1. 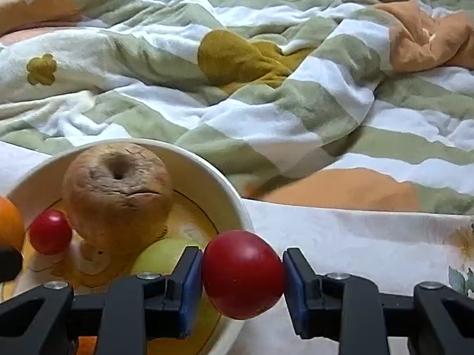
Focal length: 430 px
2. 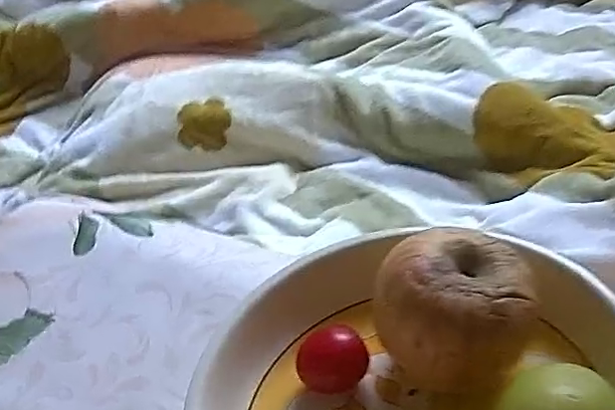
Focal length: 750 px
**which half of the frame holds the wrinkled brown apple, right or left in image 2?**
right

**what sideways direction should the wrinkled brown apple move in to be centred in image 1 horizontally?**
right

